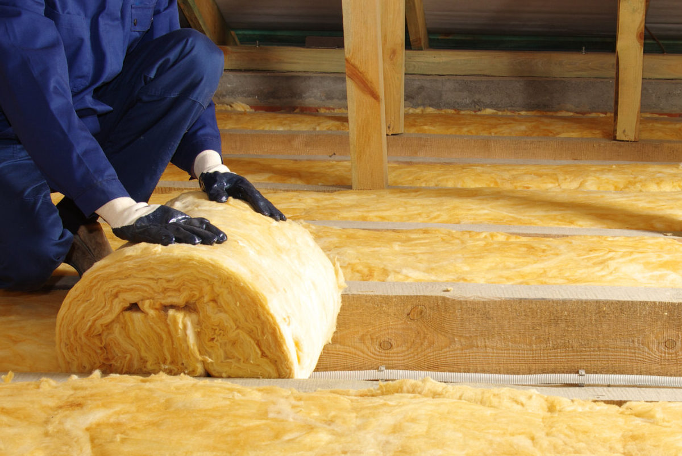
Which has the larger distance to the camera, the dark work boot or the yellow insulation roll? The dark work boot.
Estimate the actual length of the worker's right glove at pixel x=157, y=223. 0.23 m.
